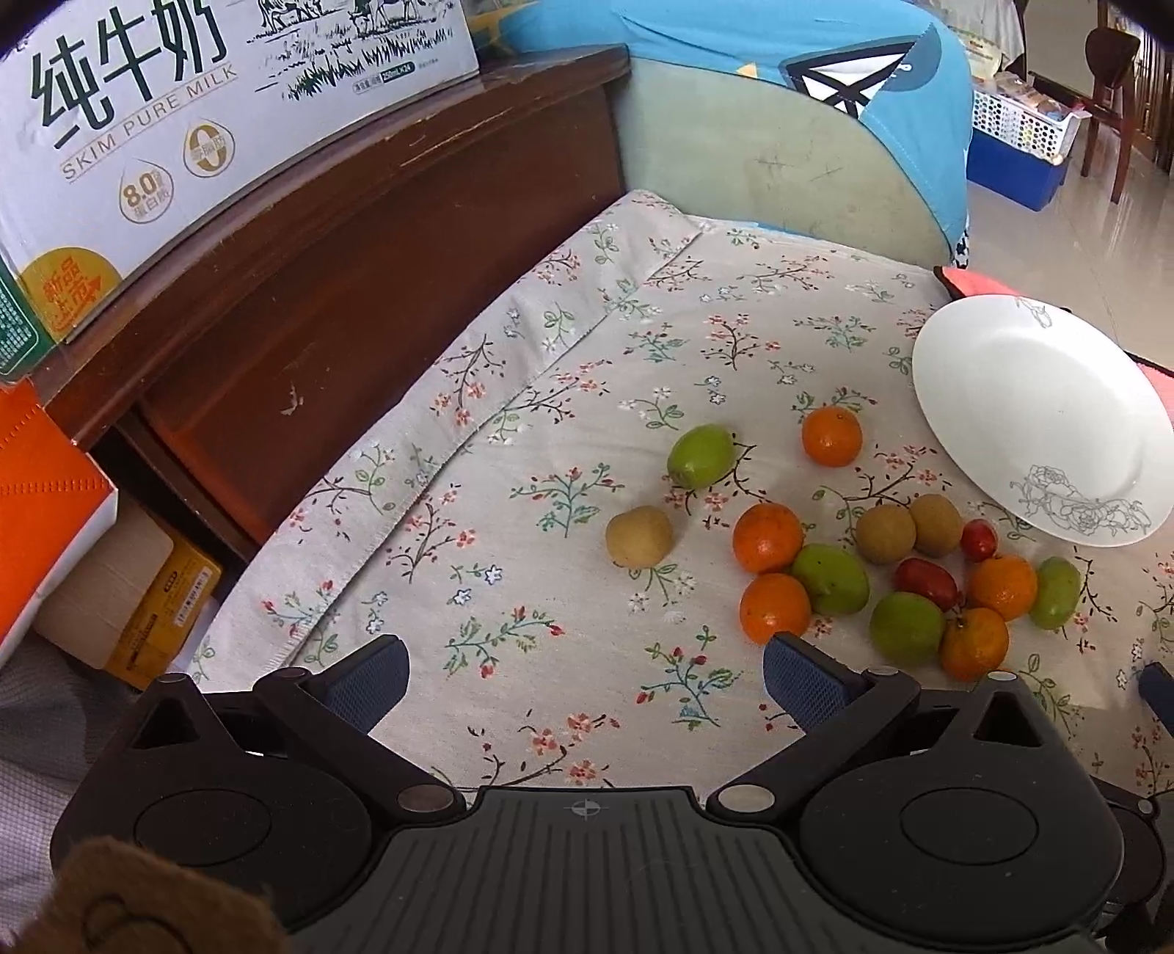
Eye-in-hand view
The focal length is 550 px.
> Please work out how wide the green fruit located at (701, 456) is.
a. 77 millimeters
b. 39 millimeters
b.
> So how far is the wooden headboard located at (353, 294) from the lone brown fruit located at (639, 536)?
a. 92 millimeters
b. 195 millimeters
b.
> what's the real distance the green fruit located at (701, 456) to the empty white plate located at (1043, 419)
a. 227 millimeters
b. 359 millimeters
a.
